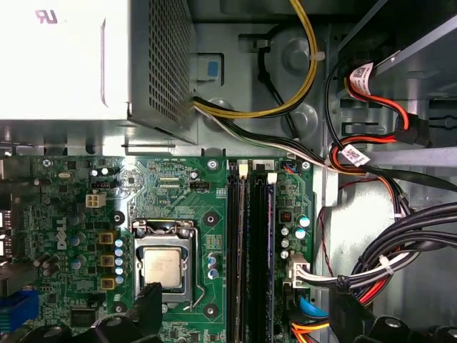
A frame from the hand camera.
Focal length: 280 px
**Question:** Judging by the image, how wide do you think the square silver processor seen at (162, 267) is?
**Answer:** 3.0cm

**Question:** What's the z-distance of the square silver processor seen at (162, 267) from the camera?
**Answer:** 22.1cm

